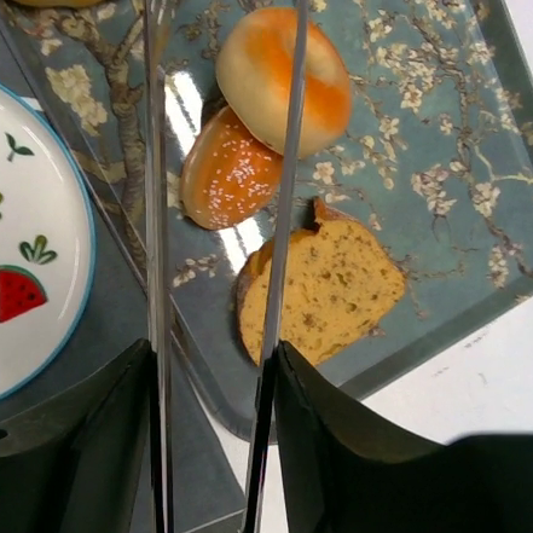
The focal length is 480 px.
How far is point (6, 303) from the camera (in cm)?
28.6
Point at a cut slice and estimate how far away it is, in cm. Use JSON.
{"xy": [330, 290], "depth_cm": 30.4}
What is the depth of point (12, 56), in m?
0.275
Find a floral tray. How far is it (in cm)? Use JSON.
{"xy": [451, 109], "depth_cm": 33.5}
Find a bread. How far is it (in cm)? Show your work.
Position in the image: (231, 169)
Edge pixels: (188, 217), (258, 141)
Size in the image = sqrt((258 - 188)^2 + (217 - 141)^2) = 103 px
Physical size: about 6.0 cm
Distance = focal length * physical size / size in the image = 480 * 6.0 / 103 = 28.0 cm
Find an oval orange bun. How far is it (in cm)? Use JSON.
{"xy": [284, 75], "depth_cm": 23.8}
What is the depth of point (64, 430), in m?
0.077
